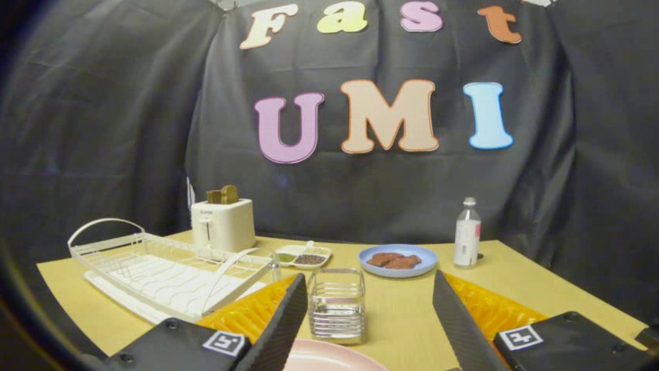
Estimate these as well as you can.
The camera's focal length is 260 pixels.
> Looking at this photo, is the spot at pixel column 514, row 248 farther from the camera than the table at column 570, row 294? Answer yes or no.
Yes
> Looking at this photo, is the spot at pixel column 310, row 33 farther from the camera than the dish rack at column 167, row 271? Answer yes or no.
Yes
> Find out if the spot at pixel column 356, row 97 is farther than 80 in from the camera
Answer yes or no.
No
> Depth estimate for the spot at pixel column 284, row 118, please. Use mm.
1042
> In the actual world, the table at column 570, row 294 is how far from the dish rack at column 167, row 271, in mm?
842
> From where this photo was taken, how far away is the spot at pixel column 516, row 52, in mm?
715
